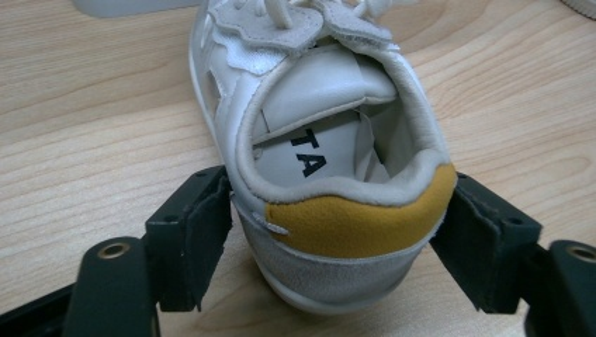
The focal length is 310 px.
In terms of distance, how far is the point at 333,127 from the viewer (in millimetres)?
99

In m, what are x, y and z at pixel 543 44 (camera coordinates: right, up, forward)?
(0.159, 0.081, 0.196)

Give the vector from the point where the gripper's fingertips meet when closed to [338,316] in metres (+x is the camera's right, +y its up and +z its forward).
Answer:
(0.005, -0.048, 0.000)

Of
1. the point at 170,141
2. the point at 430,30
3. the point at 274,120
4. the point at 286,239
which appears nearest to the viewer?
the point at 286,239

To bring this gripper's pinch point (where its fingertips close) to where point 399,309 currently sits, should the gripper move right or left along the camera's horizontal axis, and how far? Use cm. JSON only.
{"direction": "right", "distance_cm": 2.9}

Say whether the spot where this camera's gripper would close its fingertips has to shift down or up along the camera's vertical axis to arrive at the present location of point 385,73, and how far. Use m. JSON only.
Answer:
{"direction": "up", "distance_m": 0.033}

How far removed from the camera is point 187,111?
0.150 metres

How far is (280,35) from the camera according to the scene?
0.242 ft

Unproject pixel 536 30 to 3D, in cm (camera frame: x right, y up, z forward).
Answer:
(15.9, 9.3, 20.2)

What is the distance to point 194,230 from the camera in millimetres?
70

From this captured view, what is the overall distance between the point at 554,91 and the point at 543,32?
5.3 centimetres

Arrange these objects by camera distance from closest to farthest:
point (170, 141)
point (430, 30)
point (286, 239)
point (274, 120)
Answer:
point (286, 239), point (274, 120), point (170, 141), point (430, 30)

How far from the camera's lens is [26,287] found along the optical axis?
110mm

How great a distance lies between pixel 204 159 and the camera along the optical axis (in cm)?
13.9

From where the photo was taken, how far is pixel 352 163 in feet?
0.326

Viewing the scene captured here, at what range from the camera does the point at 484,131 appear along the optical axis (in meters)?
0.160

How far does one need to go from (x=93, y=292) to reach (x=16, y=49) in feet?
0.578

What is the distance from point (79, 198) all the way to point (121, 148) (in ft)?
0.089

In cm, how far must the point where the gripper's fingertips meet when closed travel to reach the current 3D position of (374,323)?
5.4

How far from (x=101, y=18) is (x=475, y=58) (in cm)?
22.3

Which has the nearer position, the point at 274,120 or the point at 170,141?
the point at 274,120

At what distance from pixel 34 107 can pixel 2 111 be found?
0.013 meters

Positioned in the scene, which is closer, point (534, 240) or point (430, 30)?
point (534, 240)

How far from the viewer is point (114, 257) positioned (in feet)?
0.199

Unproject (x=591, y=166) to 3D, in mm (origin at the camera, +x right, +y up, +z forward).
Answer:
(150, 1, 155)

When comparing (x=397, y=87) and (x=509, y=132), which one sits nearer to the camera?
(x=397, y=87)

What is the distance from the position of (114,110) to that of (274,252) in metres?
0.126
